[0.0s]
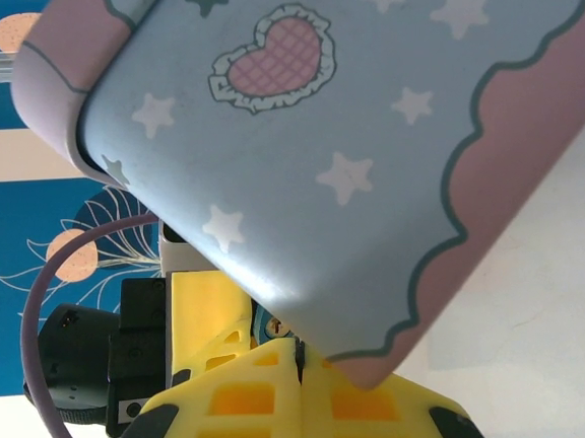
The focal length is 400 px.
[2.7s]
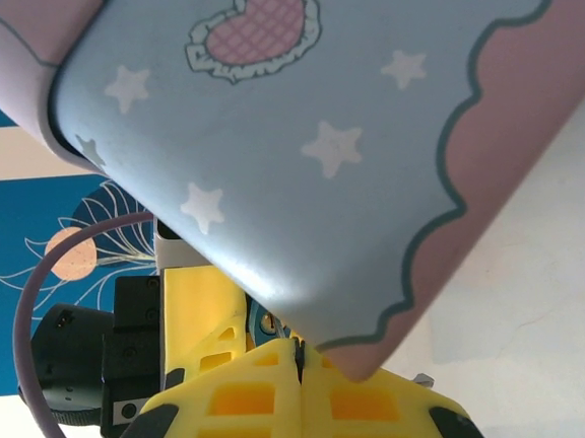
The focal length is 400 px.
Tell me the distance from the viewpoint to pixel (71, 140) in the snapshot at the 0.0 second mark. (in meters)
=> The z-distance from the camera to pixel (71, 140) in the snapshot at the 0.0 second mark is 0.070 m.
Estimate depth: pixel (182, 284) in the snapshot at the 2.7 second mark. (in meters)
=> The depth of pixel (182, 284) in the snapshot at the 2.7 second mark is 0.129 m.
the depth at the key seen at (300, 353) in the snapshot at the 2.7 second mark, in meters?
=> The estimated depth of the key seen at (300, 353) in the snapshot at the 2.7 second mark from the camera is 0.083 m.
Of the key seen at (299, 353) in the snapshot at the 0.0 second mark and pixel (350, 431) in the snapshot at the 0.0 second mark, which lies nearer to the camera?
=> The nearer to the camera, of the key seen at (299, 353) in the snapshot at the 0.0 second mark and pixel (350, 431) in the snapshot at the 0.0 second mark, is pixel (350, 431) in the snapshot at the 0.0 second mark.
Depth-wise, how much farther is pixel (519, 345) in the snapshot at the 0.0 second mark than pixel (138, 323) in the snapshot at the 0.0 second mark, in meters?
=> The depth gap between pixel (138, 323) in the snapshot at the 0.0 second mark and the farther pixel (519, 345) in the snapshot at the 0.0 second mark is 0.059 m.
